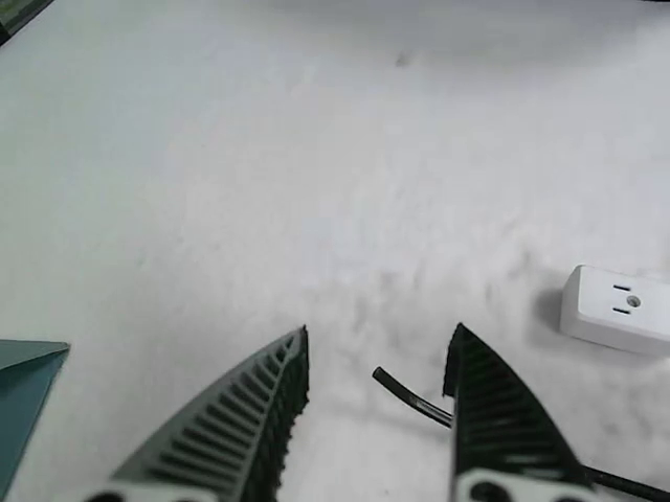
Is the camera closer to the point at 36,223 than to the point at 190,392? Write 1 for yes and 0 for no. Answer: 0
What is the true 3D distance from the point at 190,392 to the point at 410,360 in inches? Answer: 4.2 in.
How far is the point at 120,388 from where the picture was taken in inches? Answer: 9.1 in.
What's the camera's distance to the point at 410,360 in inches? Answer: 8.9 in.
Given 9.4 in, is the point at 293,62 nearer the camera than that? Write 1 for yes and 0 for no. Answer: 0
